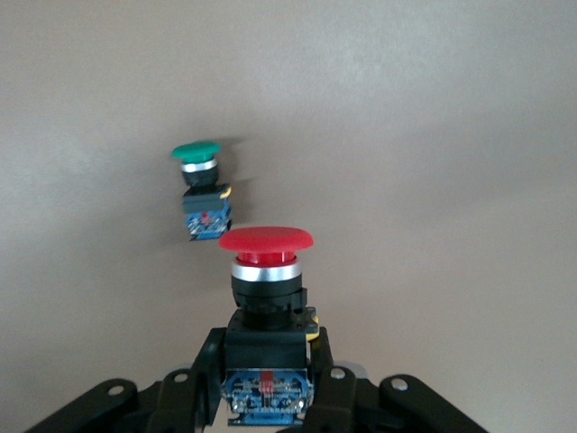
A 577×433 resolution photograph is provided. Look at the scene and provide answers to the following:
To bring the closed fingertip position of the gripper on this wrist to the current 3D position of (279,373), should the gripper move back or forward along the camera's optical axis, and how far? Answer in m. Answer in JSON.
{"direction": "back", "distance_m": 0.028}

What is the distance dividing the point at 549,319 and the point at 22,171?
1.749 feet

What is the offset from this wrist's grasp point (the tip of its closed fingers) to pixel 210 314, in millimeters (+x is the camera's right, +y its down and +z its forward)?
(-71, 38, 191)

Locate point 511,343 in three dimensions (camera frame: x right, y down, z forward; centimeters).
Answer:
(23.8, 13.5, 37.1)

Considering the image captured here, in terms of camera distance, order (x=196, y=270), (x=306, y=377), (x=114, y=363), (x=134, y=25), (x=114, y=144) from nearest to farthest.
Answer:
(x=306, y=377) < (x=134, y=25) < (x=114, y=144) < (x=196, y=270) < (x=114, y=363)

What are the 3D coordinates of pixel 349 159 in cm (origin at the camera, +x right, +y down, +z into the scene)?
(5.1, -5.1, 30.5)

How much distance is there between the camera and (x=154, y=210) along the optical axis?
319 millimetres

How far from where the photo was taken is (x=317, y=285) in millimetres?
345

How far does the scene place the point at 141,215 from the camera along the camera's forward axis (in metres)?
0.320

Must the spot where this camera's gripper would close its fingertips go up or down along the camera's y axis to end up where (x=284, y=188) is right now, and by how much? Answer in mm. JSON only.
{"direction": "up", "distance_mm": 86}

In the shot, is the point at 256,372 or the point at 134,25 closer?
the point at 256,372

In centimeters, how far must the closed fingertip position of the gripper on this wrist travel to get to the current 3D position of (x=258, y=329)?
2.9

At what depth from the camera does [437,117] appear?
294mm

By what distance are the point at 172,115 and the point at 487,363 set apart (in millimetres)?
410

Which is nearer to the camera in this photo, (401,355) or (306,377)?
(306,377)

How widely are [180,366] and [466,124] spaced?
0.370 metres

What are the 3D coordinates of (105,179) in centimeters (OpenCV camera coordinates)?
(-16.5, -3.5, 30.8)

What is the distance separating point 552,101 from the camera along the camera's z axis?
0.291m

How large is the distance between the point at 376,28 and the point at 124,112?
21.6 cm

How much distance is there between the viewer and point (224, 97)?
28.8cm

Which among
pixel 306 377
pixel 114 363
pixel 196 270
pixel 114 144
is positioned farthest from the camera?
pixel 114 363

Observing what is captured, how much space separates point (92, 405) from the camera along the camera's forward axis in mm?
100

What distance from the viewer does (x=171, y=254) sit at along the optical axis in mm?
333

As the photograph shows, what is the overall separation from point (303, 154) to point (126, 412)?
0.237 metres

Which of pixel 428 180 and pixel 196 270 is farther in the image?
pixel 196 270

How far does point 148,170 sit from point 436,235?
0.271m

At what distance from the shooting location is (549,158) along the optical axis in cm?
30.7
